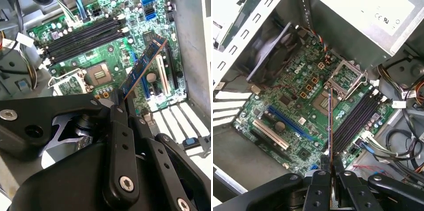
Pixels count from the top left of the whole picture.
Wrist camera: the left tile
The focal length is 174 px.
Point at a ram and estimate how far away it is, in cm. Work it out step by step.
Pixel: (142, 66)
Edge pixels: (122, 91), (162, 36)
Apparent span = √((162 - 122)² + (91 - 36)²) = 68 px
Actual span ≈ 5.6 cm
Depth = focal length × actual span / apparent span = 174 × 5.6 / 68 = 14.3 cm
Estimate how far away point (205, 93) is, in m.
0.290
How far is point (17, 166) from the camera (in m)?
0.065
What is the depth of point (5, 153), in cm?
6.6
